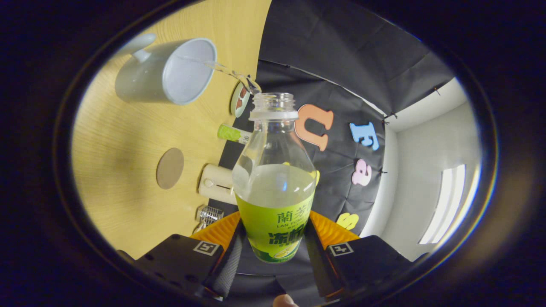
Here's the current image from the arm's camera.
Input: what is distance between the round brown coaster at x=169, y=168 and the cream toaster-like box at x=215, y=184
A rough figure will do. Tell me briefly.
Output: Approximately 0.19m.
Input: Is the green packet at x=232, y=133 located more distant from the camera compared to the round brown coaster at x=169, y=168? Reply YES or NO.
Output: YES.
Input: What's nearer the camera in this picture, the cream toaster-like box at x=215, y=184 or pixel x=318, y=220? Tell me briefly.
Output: Pixel x=318, y=220.
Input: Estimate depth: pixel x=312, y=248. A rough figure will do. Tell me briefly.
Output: Roughly 0.08m from the viewpoint.
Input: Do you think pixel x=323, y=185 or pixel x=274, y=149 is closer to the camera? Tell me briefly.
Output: Pixel x=274, y=149, by the look of it.
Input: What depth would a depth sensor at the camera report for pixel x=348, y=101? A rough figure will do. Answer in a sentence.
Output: I'd say 0.96m.
